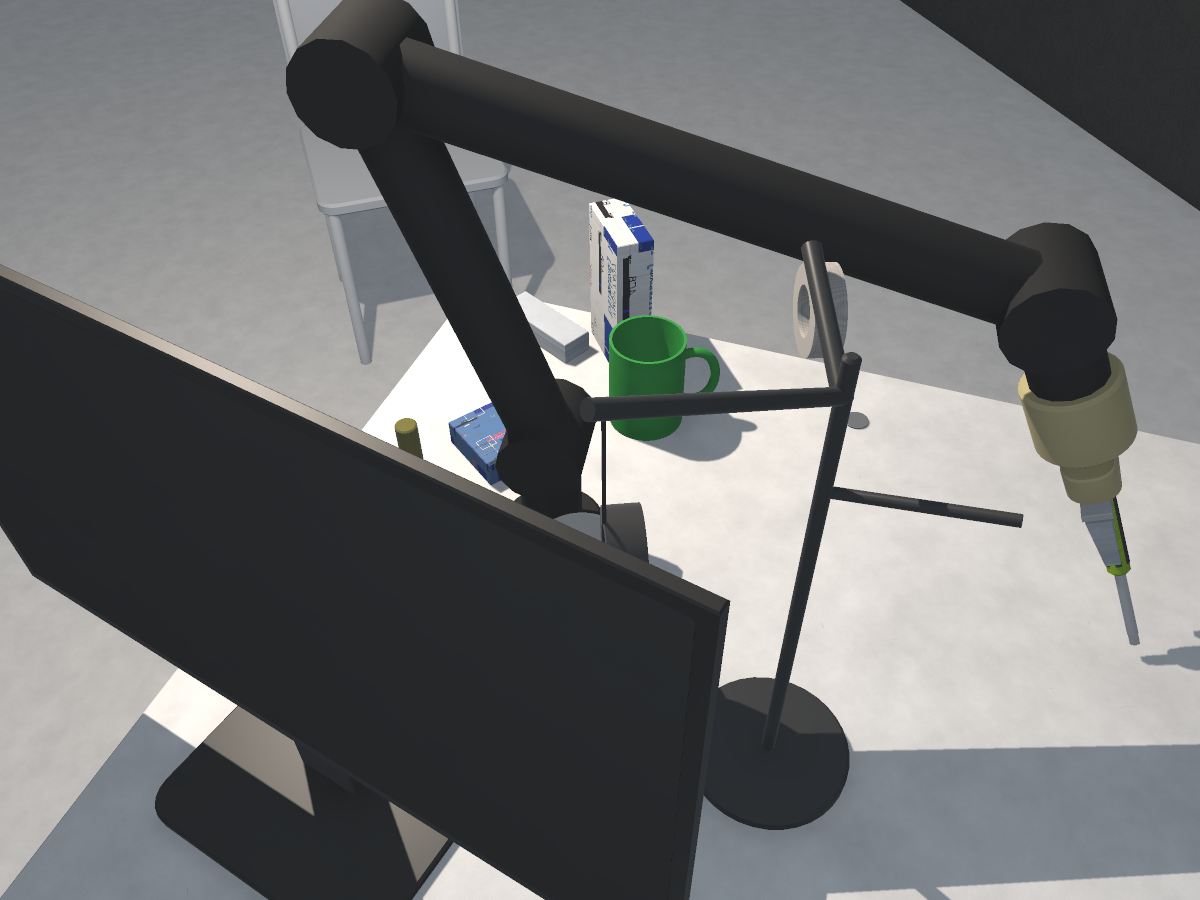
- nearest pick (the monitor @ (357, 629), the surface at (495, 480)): The monitor @ (357, 629).
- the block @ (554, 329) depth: 1148 mm.
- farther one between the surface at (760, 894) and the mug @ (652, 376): The mug @ (652, 376).
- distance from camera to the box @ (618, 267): 1025 mm.
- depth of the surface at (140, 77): 3744 mm.
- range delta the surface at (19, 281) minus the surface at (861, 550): -454 mm.
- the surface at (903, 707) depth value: 830 mm.
